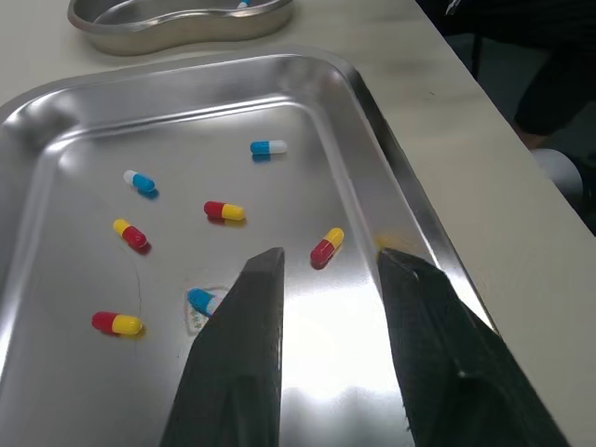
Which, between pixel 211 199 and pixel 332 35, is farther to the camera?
pixel 332 35

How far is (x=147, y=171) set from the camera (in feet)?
0.67

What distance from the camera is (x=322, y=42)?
0.27 m

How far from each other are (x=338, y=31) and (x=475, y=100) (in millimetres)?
118

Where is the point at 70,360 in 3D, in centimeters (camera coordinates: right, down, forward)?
(-9.2, 5.4, 14.5)

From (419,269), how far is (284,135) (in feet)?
0.51

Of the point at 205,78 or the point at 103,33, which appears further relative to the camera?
the point at 103,33

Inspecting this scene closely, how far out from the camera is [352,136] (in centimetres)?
19.3

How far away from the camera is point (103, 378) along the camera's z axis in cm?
14.1

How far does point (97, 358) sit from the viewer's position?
0.15 m

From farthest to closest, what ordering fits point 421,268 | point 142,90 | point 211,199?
1. point 142,90
2. point 211,199
3. point 421,268

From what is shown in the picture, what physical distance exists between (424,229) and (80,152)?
0.20 meters

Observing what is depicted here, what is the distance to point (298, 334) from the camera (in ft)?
0.49

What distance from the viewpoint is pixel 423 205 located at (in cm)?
15.2

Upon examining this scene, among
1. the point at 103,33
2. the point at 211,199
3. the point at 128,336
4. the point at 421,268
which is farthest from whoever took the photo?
the point at 103,33

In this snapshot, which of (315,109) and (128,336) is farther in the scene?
(315,109)

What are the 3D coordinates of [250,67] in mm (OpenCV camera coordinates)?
(-30, -94, 218)

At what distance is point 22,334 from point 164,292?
0.06m

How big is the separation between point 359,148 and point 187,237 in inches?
3.78

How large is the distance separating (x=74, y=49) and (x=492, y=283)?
322mm

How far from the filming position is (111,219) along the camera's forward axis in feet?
0.61

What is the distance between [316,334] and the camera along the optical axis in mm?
148

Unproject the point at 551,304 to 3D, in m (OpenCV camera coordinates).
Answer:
(0.108, 0.034, 0.155)
